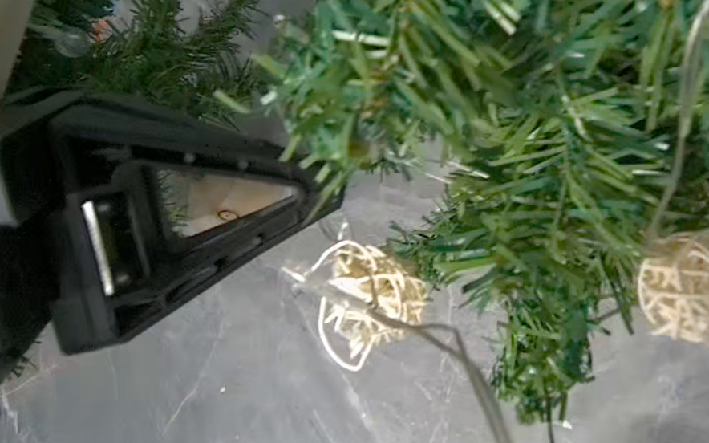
1. From where the camera stands, is the spot at (8,416) or the spot at (249,434) closer?
The closer one is the spot at (249,434).
2. Let me know how far beyond the spot at (589,42) the spot at (608,249) sits along the viewing direction. [cm]
Just about 3.7 cm.
3. Is the spot at (47,311) less than 9 cm out from the lens?
no
4. Next, the distance between the spot at (47,311) and the spot at (608,249). [cm]
It comes to 15.7 cm.
5. nearer the camera? the spot at (69,313) or the spot at (641,153)
The closer one is the spot at (641,153).
6. distance the spot at (8,416) and the spot at (69,313)
[cm]
Roughly 56.6 cm.
7. distance from the spot at (589,42) to the spot at (249,434), in cm?
Straight line: 42.7 cm.
